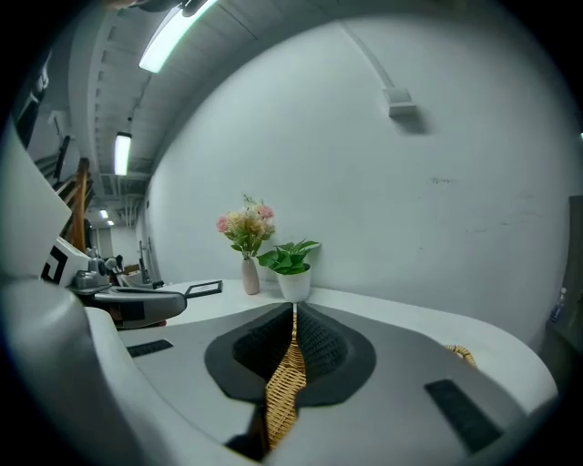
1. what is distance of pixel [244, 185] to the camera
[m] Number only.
0.594
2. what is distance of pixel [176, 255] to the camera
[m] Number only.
1.130
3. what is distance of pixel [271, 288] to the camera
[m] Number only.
0.516
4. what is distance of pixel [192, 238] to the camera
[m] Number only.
0.888
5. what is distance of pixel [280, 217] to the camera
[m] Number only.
0.525
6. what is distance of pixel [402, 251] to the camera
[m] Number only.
0.351
